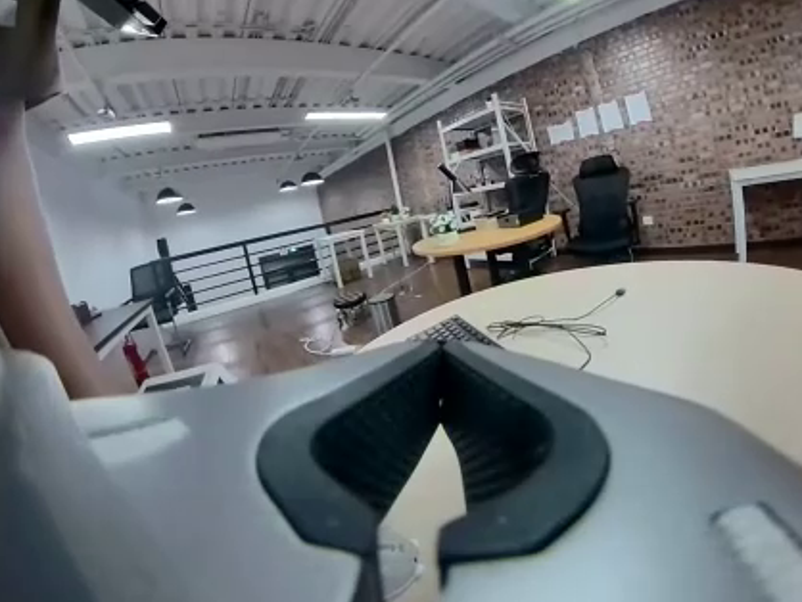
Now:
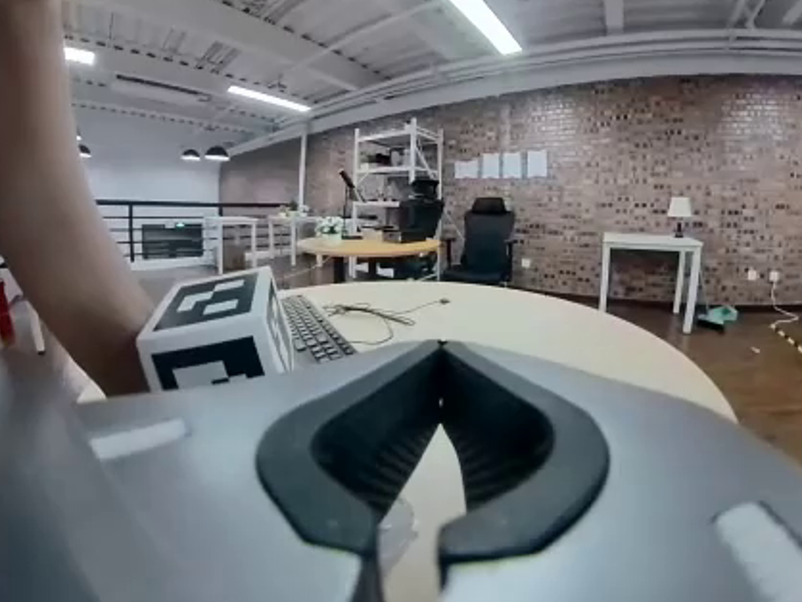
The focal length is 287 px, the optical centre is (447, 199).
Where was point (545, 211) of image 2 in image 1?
[659, 159]
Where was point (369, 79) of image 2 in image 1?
[436, 68]
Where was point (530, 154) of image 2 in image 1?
[628, 99]
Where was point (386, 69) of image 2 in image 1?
[450, 53]
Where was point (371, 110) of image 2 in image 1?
[446, 98]
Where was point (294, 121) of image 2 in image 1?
[374, 130]
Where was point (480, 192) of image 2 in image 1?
[582, 154]
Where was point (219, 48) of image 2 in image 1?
[285, 82]
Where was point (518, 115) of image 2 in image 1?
[604, 61]
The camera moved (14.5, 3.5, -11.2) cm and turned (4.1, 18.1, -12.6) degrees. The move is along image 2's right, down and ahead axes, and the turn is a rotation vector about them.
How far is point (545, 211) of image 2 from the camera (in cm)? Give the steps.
Match in image 1: (659, 159)
Lens distortion: too large to triangulate
Depth ≈ 303.5 cm
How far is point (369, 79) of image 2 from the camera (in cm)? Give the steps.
Match in image 1: (436, 68)
Lens distortion: small
With the camera's turn undone = (436, 68) rotated by (-4.1, -18.1, 12.6) degrees = (372, 77)
Shift in x = 372 − 369 = 3 px, too small to triangulate
Depth ≈ 393.7 cm
